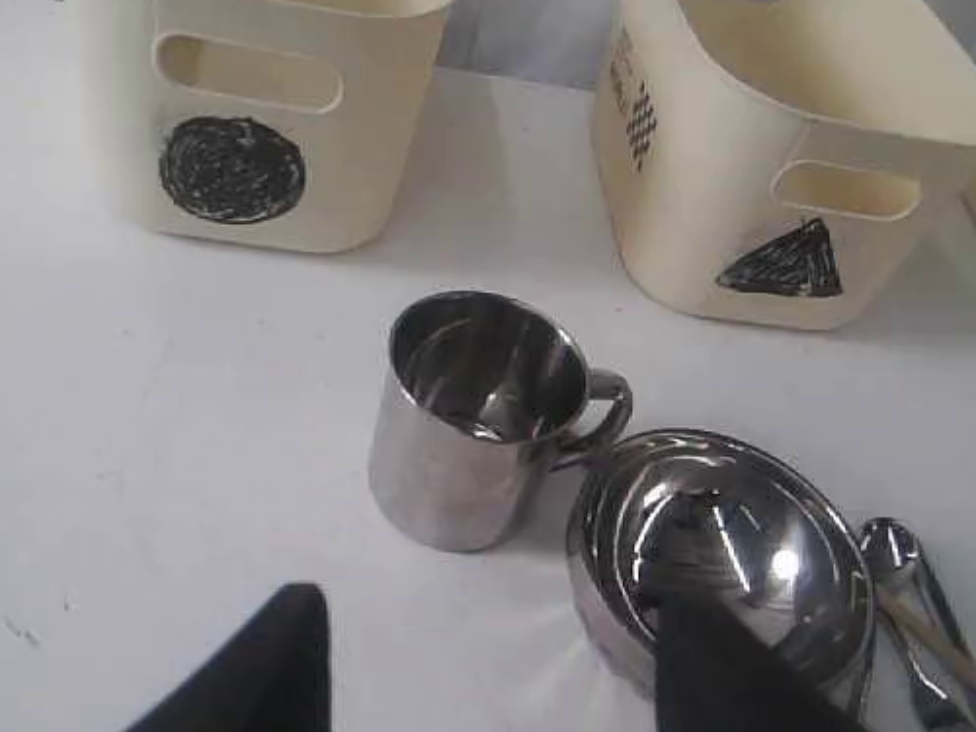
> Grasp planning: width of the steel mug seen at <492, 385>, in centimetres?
That'd be about 10.7 cm.
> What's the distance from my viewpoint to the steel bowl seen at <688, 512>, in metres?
The camera is 0.402 m from the steel bowl seen at <688, 512>.
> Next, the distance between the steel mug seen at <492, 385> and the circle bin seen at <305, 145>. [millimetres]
About 150 mm.
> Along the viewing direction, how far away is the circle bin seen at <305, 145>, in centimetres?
Close to 45.7 cm.
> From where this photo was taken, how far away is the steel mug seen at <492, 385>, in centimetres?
Around 41.6 cm.
